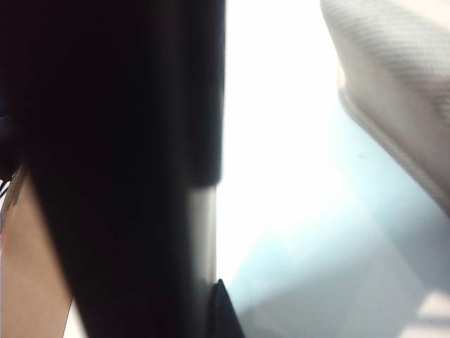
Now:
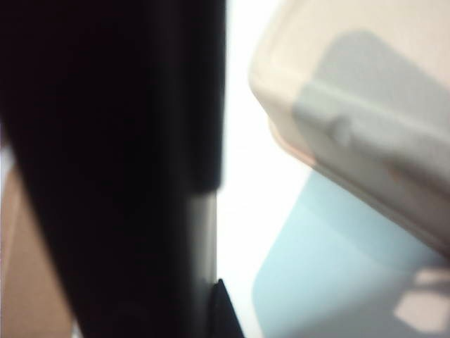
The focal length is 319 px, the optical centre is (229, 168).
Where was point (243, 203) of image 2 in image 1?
[284, 167]
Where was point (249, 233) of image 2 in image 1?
[283, 205]
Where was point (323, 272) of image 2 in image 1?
[368, 288]
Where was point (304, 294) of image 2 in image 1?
[335, 305]
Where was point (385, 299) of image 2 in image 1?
out of view
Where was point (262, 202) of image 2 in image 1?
[309, 171]
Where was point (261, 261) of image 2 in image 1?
[289, 244]
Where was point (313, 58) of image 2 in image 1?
out of view
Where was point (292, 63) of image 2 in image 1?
out of view
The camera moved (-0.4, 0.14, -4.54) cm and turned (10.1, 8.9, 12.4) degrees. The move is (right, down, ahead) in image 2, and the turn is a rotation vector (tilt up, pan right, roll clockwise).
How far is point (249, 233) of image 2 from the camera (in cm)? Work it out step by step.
Match in image 1: (283, 205)
Lens distortion: small
Without the rotation = (283, 205) rotated by (-10.1, -8.9, -12.4) degrees = (247, 255)
Disparity in y = 255 - 233 = 22 px
Pixels from centre = 255 - 168 = 87 px
Depth = (focal length · move down - pixels from centre · move ahead) / disparity = (319 · 0.14 - 87 · (-4.54)) / 22 = (44.66 - (-394.98)) / 22 = 439.64 / 22 = 20.0 cm
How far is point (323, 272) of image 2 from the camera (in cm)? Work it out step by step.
Match in image 1: (368, 288)
Lens distortion: small
Without the rotation = (368, 288) rotated by (-10.1, -8.9, -12.4) degrees = (349, 318)
Disparity in y = 318 - 272 = 46 px
Pixels from centre = 318 - 168 = 150 px
Depth = (focal length · move down - pixels from centre · move ahead) / disparity = (319 · 0.14 - 150 · (-4.54)) / 46 = (44.66 - (-681)) / 46 = 725.66 / 46 = 15.8 cm
